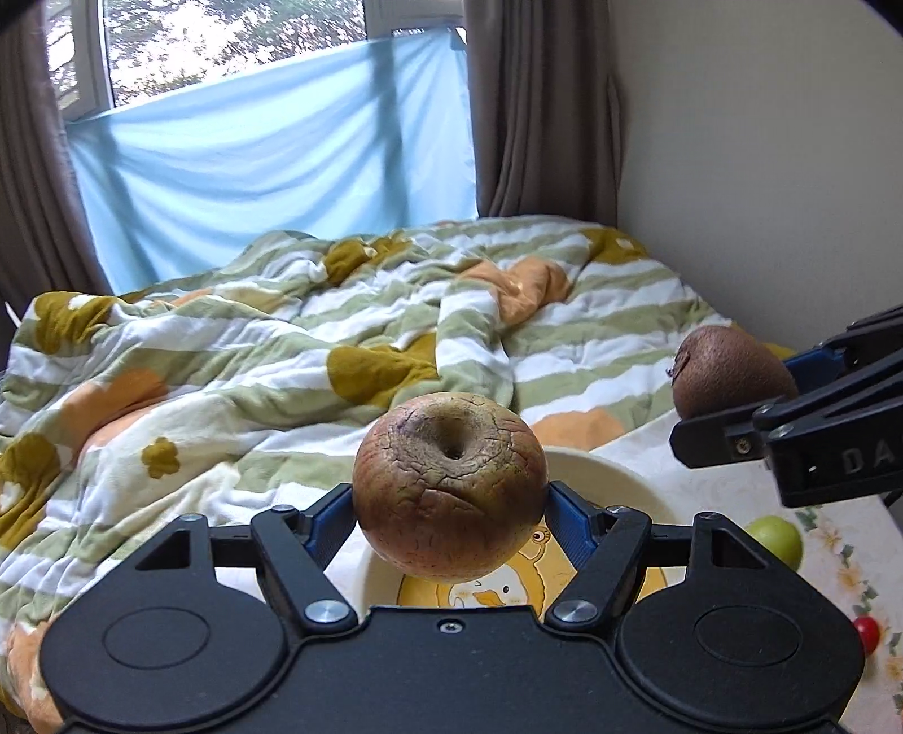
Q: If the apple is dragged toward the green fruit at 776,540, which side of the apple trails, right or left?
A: left
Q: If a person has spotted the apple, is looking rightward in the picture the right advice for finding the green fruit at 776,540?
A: yes
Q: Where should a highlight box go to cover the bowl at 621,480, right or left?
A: right
